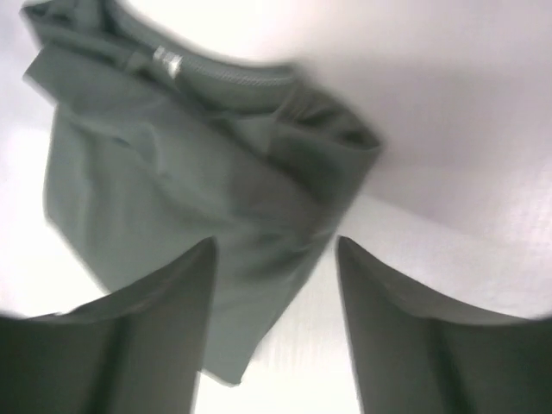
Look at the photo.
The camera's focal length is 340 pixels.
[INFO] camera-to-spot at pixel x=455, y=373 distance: 2.2 inches.
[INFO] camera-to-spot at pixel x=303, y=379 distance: 9.5 inches.
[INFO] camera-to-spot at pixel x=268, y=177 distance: 7.0 inches.
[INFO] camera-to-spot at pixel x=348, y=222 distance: 7.8 inches.
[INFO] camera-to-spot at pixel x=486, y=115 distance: 6.1 inches.
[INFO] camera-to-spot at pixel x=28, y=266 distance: 16.1 inches.
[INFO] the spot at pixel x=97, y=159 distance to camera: 9.5 inches.
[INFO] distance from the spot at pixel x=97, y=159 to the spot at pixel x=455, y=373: 10.0 inches.
